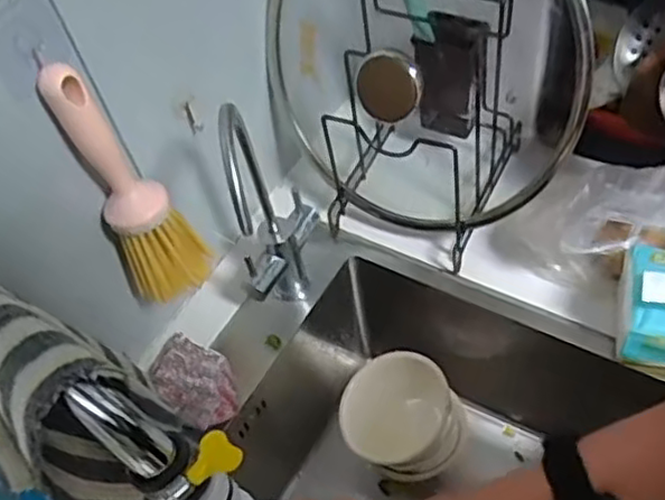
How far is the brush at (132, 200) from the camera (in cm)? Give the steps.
Edge pixels: (59, 62), (174, 300)
True size across the line of sight ≈ 20.4 cm
Apparent size = √((174 − 59)² + (300 − 62)²) = 264 px
Focal length ≈ 720 px
Distance = focal length × true size ÷ apparent size = 720 × 20.4 ÷ 264 = 55.6 cm
